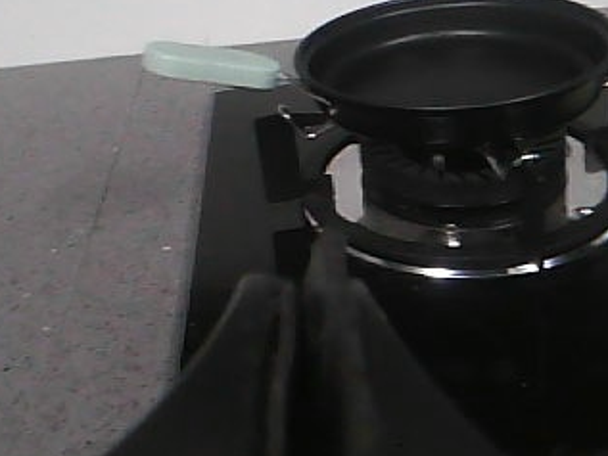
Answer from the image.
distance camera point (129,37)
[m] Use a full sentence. Point (129,37) has a depth from the camera of 0.76 m.
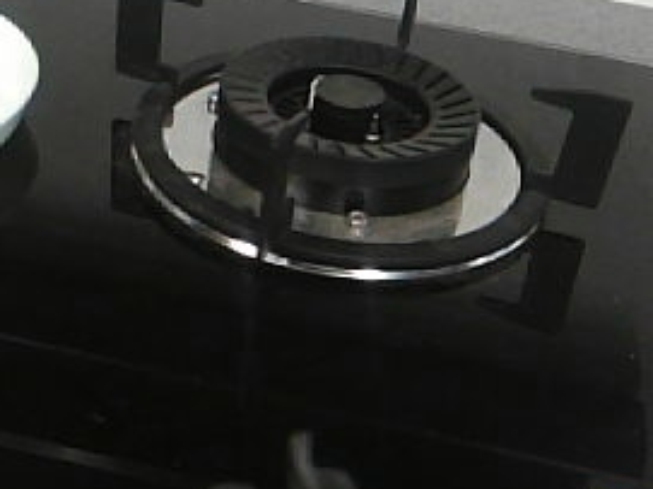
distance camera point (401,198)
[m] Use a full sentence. Point (401,198) has a depth from the camera of 0.46 m.
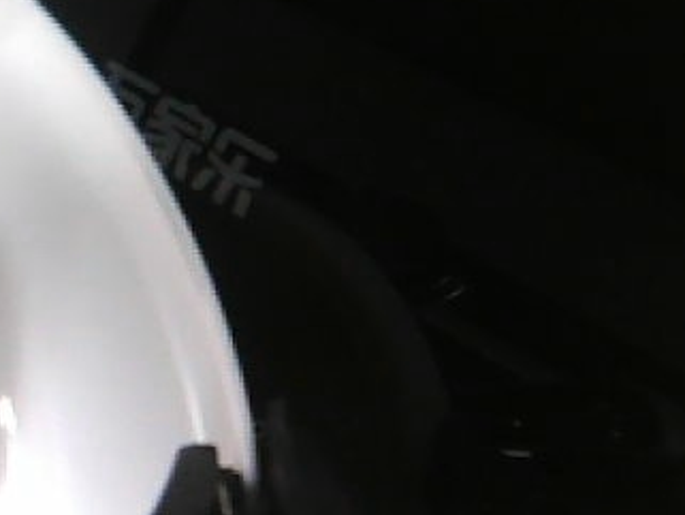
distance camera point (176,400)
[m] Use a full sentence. Point (176,400) has a depth from the camera of 0.14 m.
